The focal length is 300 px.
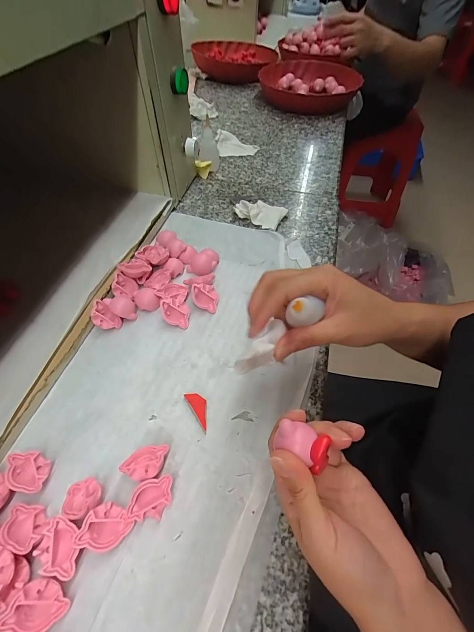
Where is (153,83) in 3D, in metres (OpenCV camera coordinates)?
(-0.096, -0.267, 0.344)

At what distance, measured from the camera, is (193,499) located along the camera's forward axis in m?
0.234

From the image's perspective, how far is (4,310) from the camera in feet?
1.030

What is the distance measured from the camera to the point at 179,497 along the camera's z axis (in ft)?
0.769

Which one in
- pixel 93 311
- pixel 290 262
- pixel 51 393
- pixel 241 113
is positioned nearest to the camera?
pixel 51 393

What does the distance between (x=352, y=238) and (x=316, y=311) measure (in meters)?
1.322

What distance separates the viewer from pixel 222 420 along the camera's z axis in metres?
0.268

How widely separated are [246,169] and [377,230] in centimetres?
98.9

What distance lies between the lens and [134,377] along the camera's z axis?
0.293 m

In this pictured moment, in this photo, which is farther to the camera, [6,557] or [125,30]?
[125,30]

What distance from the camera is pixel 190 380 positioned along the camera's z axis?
11.52 inches

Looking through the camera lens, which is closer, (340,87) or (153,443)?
(153,443)

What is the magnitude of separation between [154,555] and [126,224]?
353mm

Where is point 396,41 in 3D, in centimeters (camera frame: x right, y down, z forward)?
(39.2, -67.3, 73.5)

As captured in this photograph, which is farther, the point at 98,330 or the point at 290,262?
the point at 290,262

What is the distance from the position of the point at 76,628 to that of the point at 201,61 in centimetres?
108.4

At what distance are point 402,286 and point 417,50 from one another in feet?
2.367

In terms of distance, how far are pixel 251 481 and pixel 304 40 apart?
1.145 metres

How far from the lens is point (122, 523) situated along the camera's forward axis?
217mm

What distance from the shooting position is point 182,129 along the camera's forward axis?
1.444 ft

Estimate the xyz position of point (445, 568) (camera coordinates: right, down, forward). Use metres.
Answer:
(0.128, 0.155, 0.184)

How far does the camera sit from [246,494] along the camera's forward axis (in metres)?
0.235

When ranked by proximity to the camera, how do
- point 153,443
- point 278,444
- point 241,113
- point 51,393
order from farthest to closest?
point 241,113 > point 51,393 > point 153,443 > point 278,444
